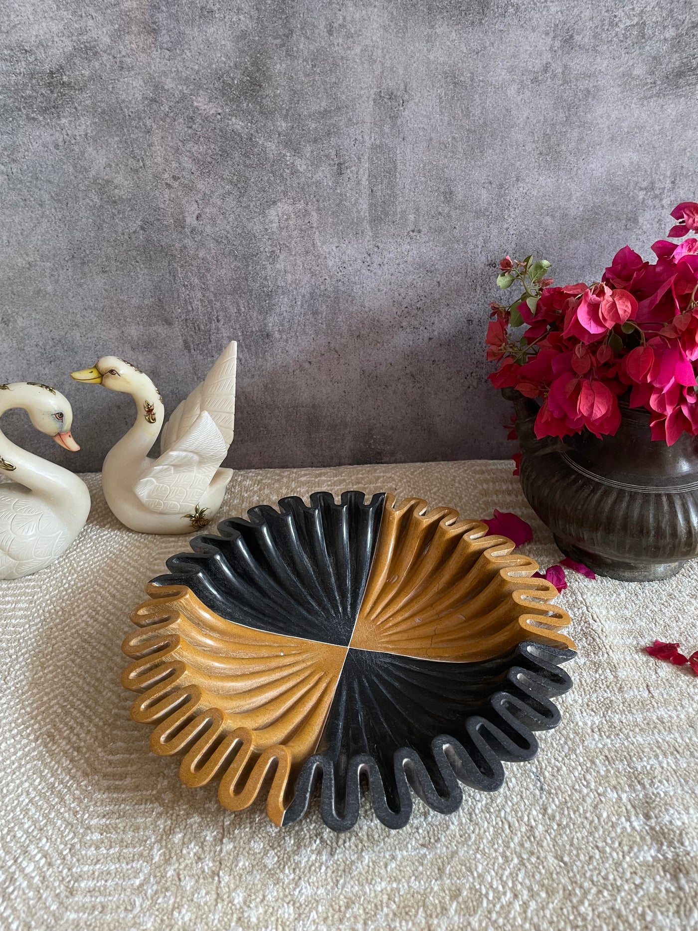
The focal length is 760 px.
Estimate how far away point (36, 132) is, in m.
0.607
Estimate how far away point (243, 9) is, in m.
0.576
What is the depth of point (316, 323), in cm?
68.3
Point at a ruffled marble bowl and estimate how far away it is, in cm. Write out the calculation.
Pixel: (349, 659)
Edges: (125, 670), (572, 648)
Apparent span = √((572 - 125)² + (670 - 648)²) = 448 px
Real span ≈ 29.5 cm
Depth = focal length · real span / apparent span = 760 · 29.5 / 448 = 50.0 cm
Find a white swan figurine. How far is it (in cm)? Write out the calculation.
Pixel: (181, 449)
Edges: (158, 532), (231, 342)
Apparent span = √((231 - 158)² + (532 - 342)²) = 204 px
Real span ≈ 16.6 cm
Depth = focal length · real span / apparent span = 760 · 16.6 / 204 = 61.8 cm
